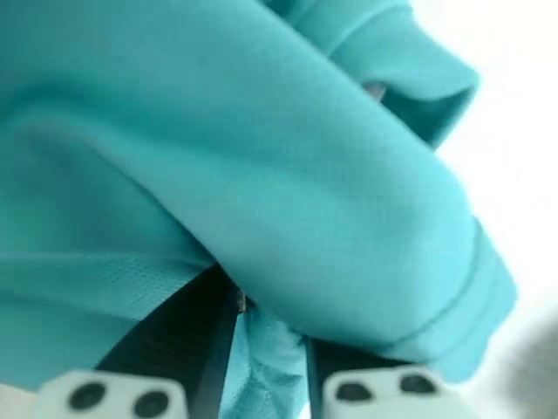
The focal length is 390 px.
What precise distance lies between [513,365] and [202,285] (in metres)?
0.110

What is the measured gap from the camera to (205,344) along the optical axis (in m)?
0.090

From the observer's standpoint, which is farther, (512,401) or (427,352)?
(512,401)

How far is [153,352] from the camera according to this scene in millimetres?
86

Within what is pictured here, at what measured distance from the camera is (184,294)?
0.107 meters

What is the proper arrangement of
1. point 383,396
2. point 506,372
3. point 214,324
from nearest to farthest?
point 383,396, point 214,324, point 506,372

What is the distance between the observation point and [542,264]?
11.4cm

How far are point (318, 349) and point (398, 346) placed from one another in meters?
0.018

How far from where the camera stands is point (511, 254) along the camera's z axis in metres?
0.113

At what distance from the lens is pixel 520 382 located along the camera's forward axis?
0.141 meters

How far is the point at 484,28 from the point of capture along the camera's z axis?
0.084m

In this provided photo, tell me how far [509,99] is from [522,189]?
0.025 m

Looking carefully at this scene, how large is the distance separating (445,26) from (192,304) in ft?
0.294

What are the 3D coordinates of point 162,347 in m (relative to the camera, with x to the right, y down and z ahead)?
(-0.028, 0.031, 0.088)

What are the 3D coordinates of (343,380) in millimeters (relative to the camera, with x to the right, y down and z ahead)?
(11, 33, 76)

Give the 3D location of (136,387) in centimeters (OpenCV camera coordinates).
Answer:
(-2.8, 3.2, 7.2)

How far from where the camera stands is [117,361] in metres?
0.083

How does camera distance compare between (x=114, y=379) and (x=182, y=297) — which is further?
(x=182, y=297)

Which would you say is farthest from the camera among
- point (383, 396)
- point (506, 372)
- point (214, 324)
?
point (506, 372)

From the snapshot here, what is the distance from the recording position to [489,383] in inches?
5.60

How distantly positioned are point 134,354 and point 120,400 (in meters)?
0.016
